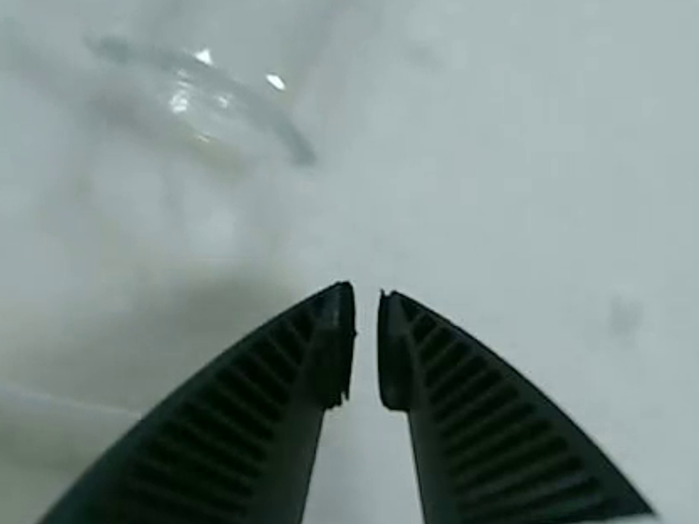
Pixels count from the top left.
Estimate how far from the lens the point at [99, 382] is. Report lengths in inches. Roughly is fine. 5
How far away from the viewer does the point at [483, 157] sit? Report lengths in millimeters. 156
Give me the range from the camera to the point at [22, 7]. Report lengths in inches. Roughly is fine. 5
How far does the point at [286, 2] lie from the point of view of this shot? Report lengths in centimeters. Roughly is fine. 15
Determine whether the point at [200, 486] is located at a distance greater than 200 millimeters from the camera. no
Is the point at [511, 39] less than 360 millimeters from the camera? yes
